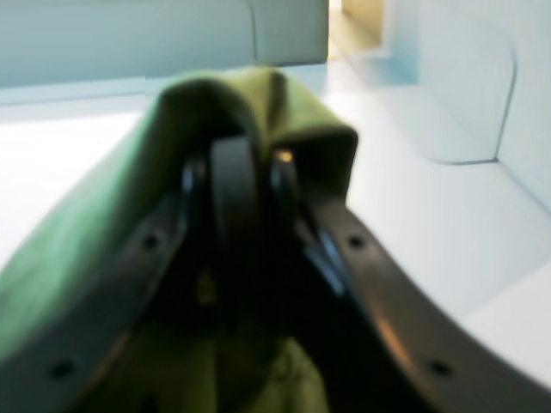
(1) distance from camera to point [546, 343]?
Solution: It's 25.8 centimetres away.
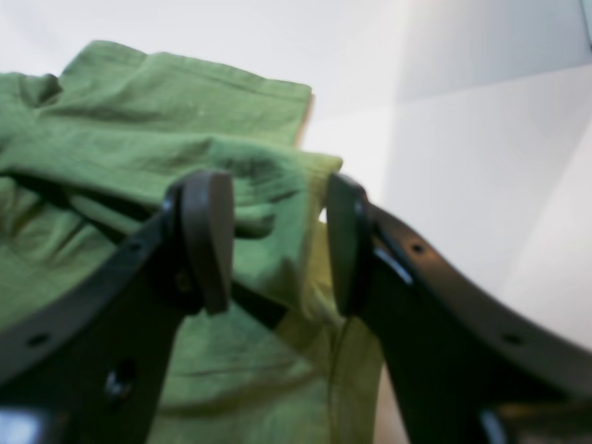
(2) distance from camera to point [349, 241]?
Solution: It's 9.4 centimetres away.
